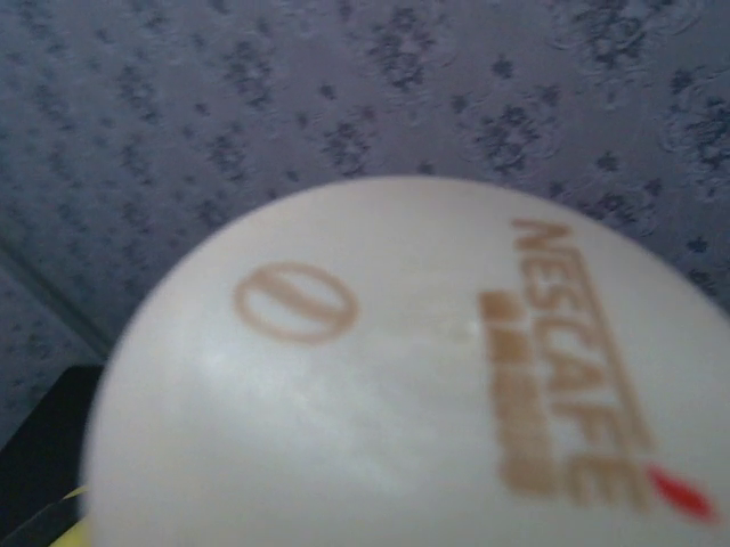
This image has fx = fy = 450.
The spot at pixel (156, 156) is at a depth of 412 millimeters.
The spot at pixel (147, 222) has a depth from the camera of 496 millimeters.
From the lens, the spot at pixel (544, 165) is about 287 millimeters away.
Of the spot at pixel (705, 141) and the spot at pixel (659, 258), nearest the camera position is the spot at pixel (705, 141).
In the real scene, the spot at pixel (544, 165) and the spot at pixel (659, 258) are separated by 107 millimeters, point to point.
